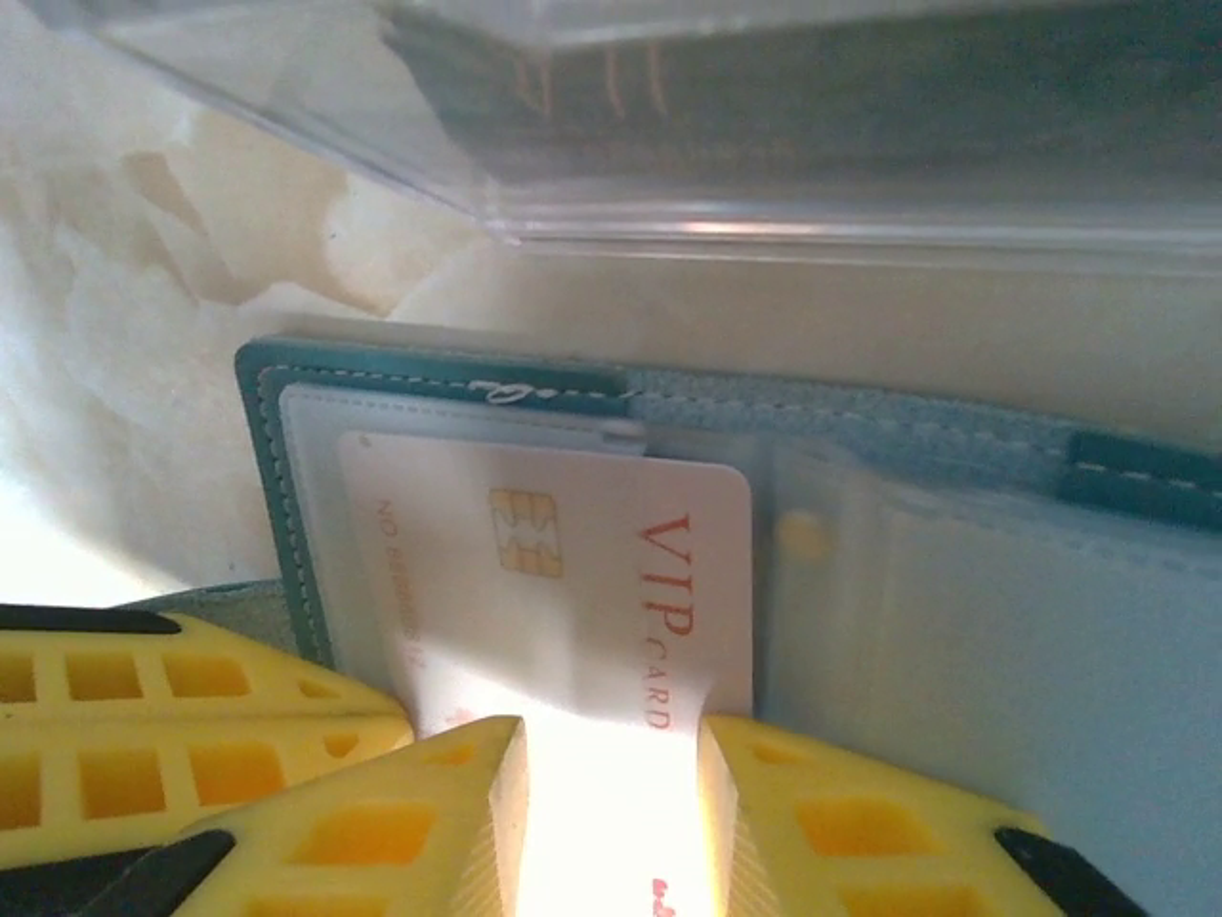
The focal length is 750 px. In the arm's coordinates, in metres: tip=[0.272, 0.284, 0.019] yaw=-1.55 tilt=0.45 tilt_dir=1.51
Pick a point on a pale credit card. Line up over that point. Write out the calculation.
Pale credit card: at (566, 591)
Spot straight below the gripper: (624, 737)
Gap right in the image ~ -0.008 m
Gap up in the image ~ 0.020 m
Image right, in the arm's axes = (cos(yaw), sin(yaw)) = (cos(-1.55), sin(-1.55)) = (0.021, -1.000)
Image up, in the arm's axes = (-sin(yaw), cos(yaw)) = (1.000, 0.021)
Move = gap right * image right + gap up * image up = -0.008 * (0.021, -1.000) + 0.020 * (1.000, 0.021) = (0.020, 0.008) m
New position = tip + move = (0.272, 0.284) + (0.020, 0.008) = (0.292, 0.292) m
Length of the move = sqrt(0.020**2 + 0.008**2) = 0.022 m
Lined up to begin with (within 0.02 m)? 0.022 >= 0.02, so no
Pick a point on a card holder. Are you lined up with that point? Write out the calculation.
Card holder: at (978, 629)
Spot straight below the gripper: (624, 737)
Gap right in the image ~ 0.037 m
Gap up in the image ~ 0.025 m
Image right, in the arm's axes = (cos(yaw), sin(yaw)) = (cos(-1.55), sin(-1.55)) = (0.021, -1.000)
Image up, in the arm's axes = (-sin(yaw), cos(yaw)) = (1.000, 0.021)
Move = gap right * image right + gap up * image up = 0.037 * (0.021, -1.000) + 0.025 * (1.000, 0.021) = (0.026, -0.036) m
New position = tip + move = (0.272, 0.284) + (0.026, -0.036) = (0.298, 0.248) m
Length of the move = sqrt(0.026**2 + (-0.036)**2) = 0.044 m
Lined up (within 0.02 m)? 0.044 >= 0.02, so no
